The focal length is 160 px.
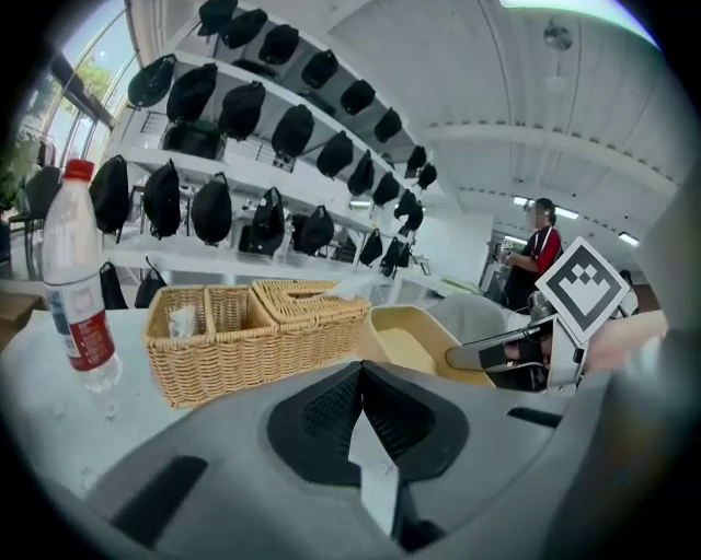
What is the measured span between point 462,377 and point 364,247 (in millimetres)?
984

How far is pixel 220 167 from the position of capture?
0.429m

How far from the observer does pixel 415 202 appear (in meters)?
1.216

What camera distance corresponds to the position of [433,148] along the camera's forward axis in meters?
2.085

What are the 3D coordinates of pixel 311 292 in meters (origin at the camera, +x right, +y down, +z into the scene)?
(-0.074, 0.020, 0.274)

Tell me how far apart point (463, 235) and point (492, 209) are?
3.339 ft

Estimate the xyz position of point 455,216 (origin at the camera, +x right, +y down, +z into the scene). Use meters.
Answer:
(2.714, -1.780, 3.982)

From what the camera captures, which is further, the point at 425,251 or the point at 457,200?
the point at 425,251

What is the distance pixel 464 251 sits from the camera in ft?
12.946

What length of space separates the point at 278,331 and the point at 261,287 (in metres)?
0.098

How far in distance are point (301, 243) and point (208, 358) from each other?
2.321ft

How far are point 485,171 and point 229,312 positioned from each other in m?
3.801

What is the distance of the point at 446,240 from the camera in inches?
164.02

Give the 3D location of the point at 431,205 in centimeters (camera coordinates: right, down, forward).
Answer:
(218.2, -220.8, 433.9)

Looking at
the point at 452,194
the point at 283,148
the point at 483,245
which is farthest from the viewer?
the point at 483,245

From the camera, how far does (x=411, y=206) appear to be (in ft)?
3.956

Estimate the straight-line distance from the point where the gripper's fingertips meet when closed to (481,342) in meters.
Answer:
0.133

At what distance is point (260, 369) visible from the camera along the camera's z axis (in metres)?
0.161

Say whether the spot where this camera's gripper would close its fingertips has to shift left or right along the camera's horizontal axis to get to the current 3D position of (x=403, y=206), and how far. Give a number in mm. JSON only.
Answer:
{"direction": "right", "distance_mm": 361}

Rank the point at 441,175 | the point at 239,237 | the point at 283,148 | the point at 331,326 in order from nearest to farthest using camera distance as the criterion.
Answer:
the point at 331,326
the point at 283,148
the point at 239,237
the point at 441,175

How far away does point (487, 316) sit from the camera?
1.801 ft

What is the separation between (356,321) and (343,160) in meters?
0.793

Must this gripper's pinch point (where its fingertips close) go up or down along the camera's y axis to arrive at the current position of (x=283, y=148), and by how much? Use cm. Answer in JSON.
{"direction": "up", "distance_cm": 60.0}

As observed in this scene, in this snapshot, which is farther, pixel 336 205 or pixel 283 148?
pixel 336 205

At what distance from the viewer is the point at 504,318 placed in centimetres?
50.6

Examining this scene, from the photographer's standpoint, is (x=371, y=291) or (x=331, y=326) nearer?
(x=331, y=326)

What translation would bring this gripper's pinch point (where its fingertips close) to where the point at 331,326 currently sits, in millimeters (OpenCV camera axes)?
(-42, 11, 117)
